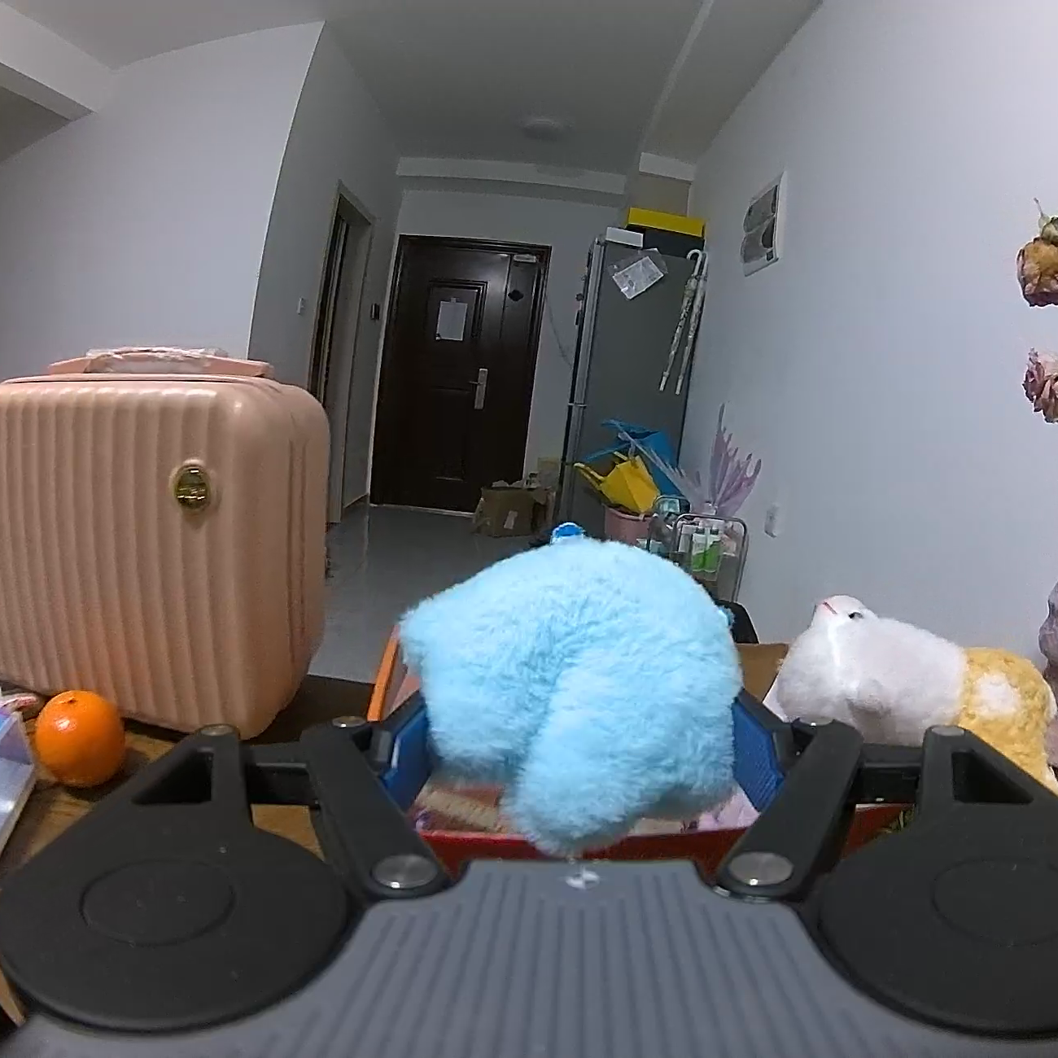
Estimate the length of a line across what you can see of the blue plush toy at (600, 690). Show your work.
Physical span ≈ 7.3 cm
Opposite edges: (425, 713), (742, 672)
Span in pixels = sqrt((742 - 425)^2 + (713 - 672)^2) = 320 px
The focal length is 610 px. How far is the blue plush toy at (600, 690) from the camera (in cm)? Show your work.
Distance from the camera = focal length * physical span / span in pixels = 610 * 7.3 / 320 = 13.9 cm
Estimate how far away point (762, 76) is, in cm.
195.4
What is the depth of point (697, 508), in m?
2.270
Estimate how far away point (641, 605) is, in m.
0.141
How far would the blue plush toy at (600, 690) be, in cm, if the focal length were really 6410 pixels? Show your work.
Distance from the camera = focal length * physical span / span in pixels = 6410 * 7.3 / 320 = 146.2 cm
